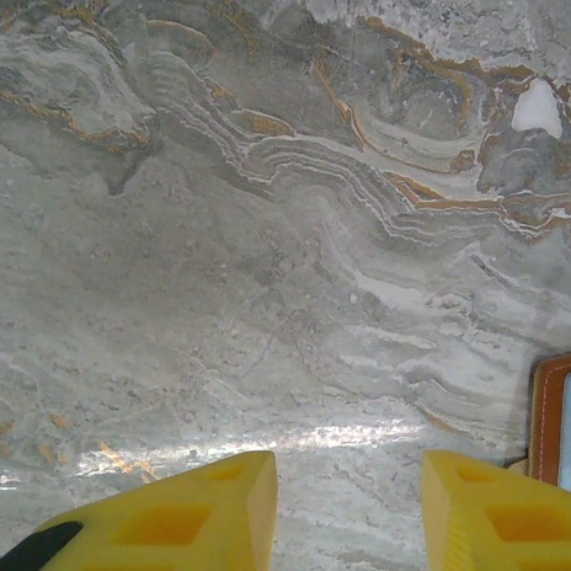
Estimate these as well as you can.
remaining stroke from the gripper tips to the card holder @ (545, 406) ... 3 in.
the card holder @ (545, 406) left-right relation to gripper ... Right.
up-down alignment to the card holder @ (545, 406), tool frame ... 2 in down.
